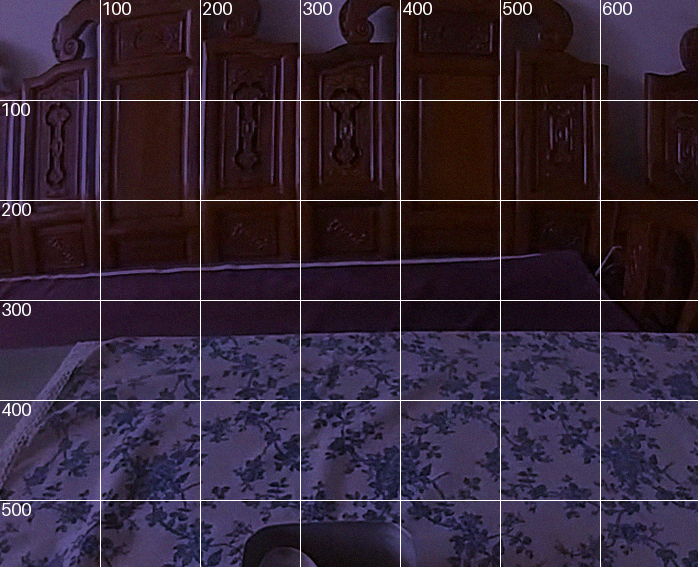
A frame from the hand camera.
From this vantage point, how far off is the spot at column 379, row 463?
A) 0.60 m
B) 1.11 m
A
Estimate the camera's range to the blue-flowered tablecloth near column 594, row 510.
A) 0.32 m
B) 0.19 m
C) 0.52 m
C
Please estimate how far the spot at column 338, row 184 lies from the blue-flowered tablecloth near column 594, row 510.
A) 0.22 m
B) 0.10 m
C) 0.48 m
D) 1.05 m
D
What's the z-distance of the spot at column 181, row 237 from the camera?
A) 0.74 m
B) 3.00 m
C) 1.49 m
C
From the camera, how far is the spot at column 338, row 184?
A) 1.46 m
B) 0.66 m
A
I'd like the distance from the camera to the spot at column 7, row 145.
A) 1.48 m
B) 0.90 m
A
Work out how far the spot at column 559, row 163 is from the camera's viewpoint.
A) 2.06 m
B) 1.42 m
B
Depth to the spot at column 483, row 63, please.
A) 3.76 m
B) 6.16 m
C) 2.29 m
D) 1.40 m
D
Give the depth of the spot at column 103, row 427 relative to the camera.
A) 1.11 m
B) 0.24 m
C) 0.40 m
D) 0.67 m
D
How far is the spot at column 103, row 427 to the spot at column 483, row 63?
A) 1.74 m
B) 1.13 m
B
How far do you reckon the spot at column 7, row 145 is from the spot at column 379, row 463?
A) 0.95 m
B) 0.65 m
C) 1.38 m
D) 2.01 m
C
